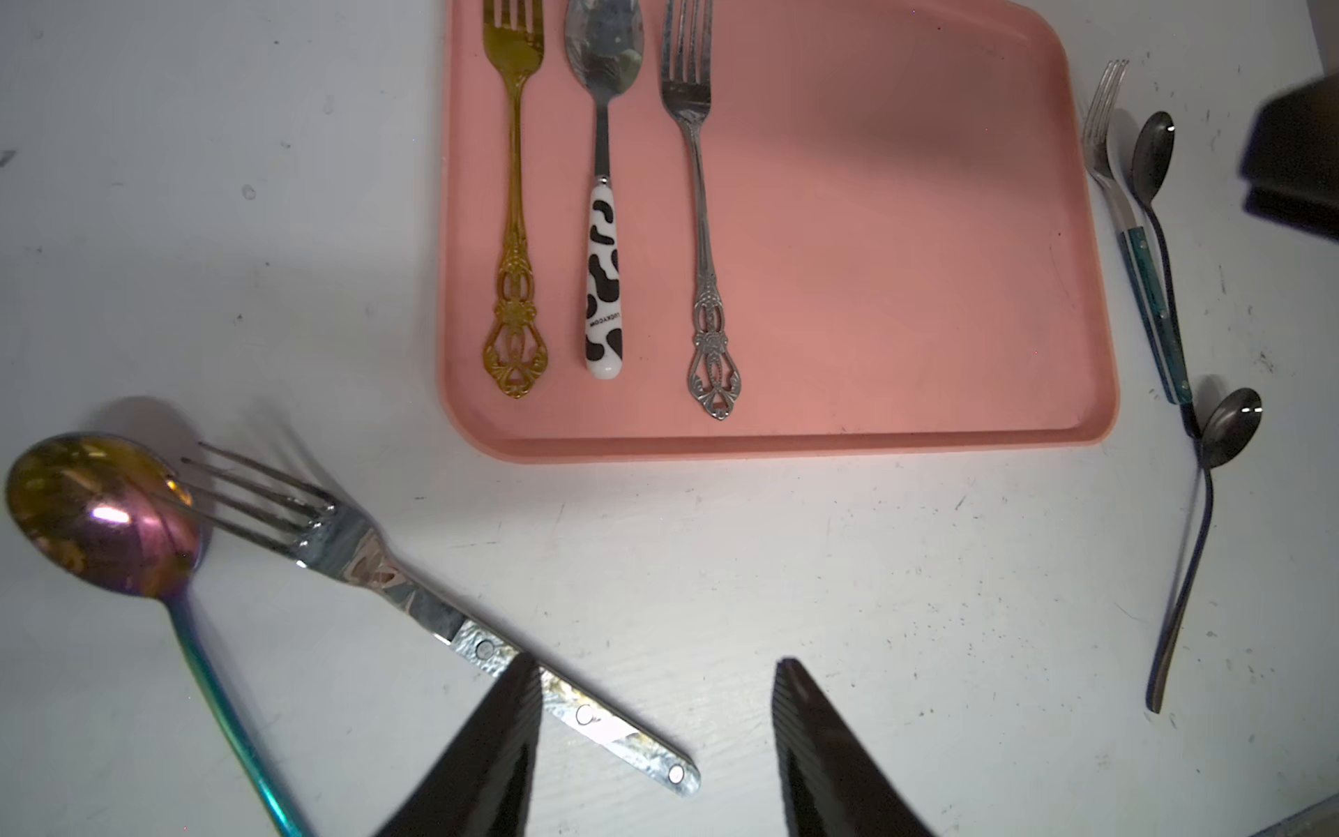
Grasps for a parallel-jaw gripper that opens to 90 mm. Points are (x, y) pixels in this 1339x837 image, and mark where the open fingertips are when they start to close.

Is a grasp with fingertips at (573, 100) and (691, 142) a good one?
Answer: No

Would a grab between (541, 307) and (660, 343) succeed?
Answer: Yes

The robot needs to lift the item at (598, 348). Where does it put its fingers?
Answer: [[561, 238], [637, 248]]

